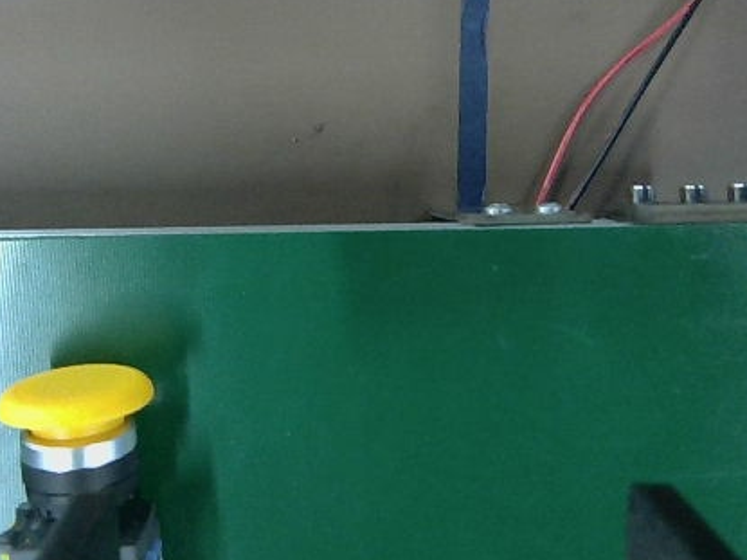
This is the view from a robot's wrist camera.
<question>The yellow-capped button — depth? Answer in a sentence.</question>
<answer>The yellow-capped button sits about 21.7 cm away.</answer>
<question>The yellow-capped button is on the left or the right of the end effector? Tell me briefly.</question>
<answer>Left, judging by the image.</answer>
